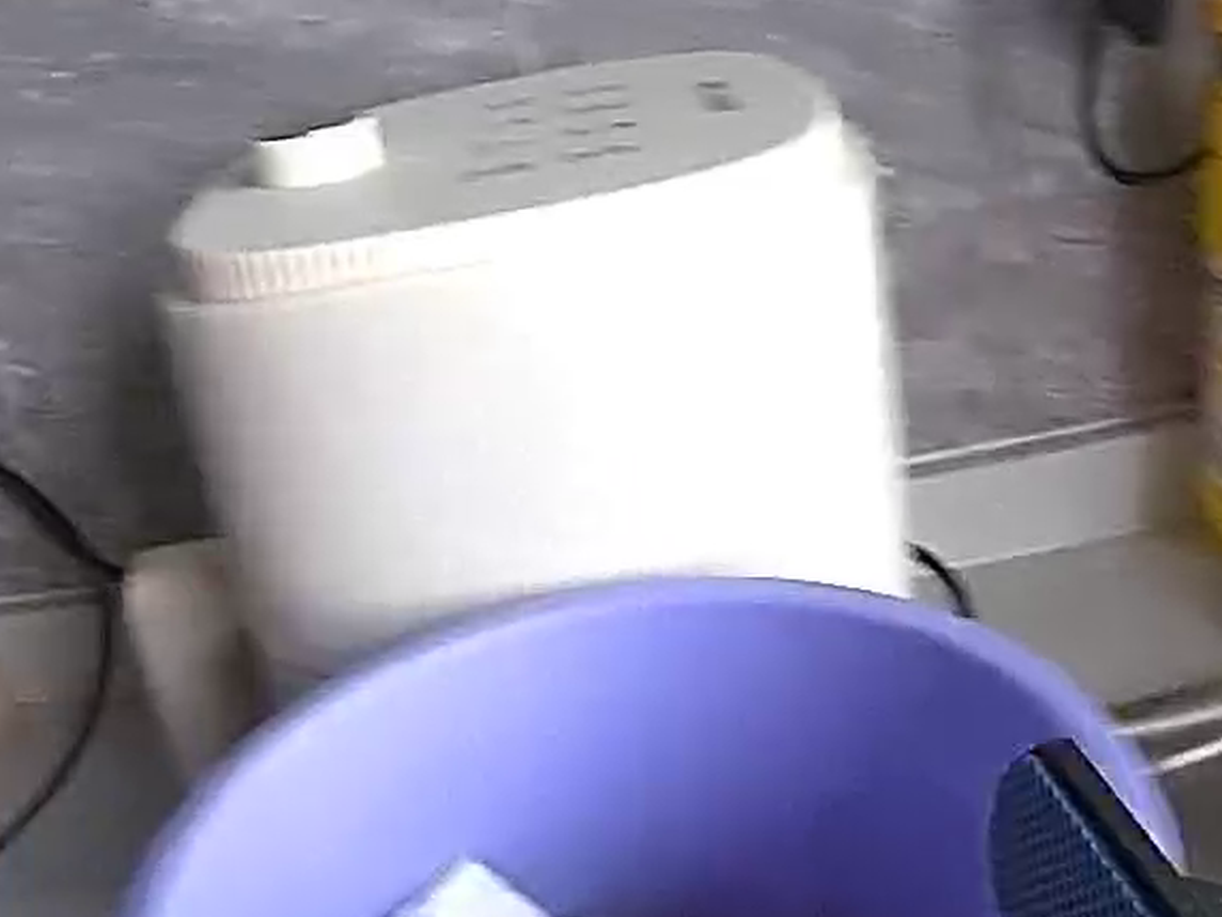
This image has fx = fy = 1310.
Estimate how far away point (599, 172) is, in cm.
32.1
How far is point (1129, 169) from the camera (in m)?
0.505
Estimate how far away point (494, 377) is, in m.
0.309
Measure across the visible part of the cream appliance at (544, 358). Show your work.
Actual span ≈ 18.5 cm
Edge pixels: (186, 414), (885, 305)
Span in the image = √((885 − 186)² + (414 − 305)²) = 707 px
